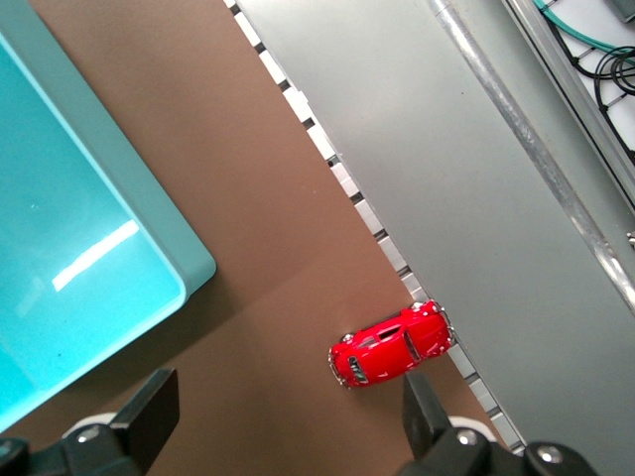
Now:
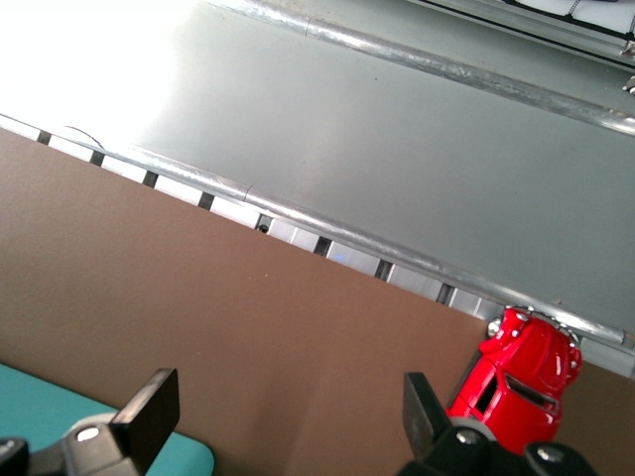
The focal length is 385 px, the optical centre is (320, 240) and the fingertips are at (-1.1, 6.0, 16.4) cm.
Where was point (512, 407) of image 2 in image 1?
[397, 347]
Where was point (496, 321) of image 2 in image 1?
[420, 303]
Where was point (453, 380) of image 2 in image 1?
[375, 319]
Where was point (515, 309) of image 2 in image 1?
[434, 303]
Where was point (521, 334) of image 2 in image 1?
[427, 316]
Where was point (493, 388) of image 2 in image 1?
[394, 332]
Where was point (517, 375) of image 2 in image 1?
[411, 334]
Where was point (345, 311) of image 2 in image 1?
[344, 243]
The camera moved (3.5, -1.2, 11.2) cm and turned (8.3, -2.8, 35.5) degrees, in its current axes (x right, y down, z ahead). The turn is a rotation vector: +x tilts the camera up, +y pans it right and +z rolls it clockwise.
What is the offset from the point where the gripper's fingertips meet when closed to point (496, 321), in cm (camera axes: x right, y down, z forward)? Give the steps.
In image 1: (420, 303)
Lens distortion: small
Corrected for the turn = (420, 303) rotated by (-8.3, 2.8, -35.5) degrees = (478, 280)
Disparity in y = 280 - 321 = -41 px
Pixels from centre = 280 - 240 = 40 px
Depth = (focal length * move down - pixels from centre * move ahead) / disparity = (385 * (-1.2) - 40 * 11.2) / (-41) = (-462 - 448) / (-41) = -910 / (-41) = 22.2 cm
Right of the camera: about 10.3 cm
Down from the camera: about 4.8 cm
Offset = (right, down, depth) - fingertips = (10.3, 4.8, 22.2) - (-1.1, 6.0, 16.4) = (11.4, -1.2, 5.8) cm
Between the fingers? no
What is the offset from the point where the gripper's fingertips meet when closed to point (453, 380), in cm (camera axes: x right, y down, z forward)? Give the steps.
In image 1: (375, 319)
Lens distortion: small
Corrected for the turn = (375, 319) rotated by (-8.3, 2.8, -35.5) degrees = (450, 321)
Disparity in y = 321 - 380 = -59 px
Pixels from centre = 321 - 240 = 81 px
Depth = (focal length * move down - pixels from centre * move ahead) / disparity = (385 * (-1.2) - 81 * 11.2) / (-59) = (-462 - 907.2) / (-59) = -1369.2 / (-59) = 23.2 cm
Right of the camera = (x - centre x) * depth / focal length = (453 - 320) * 23.2 / 385 = 8.0 cm
Down from the camera = (y - centre y) * depth / focal length = (380 - 240) * 23.2 / 385 = 8.4 cm
Offset = (right, down, depth) - fingertips = (8.0, 8.4, 23.2) - (-1.1, 6.0, 16.4) = (9.1, 2.4, 6.8) cm
Between the fingers? no
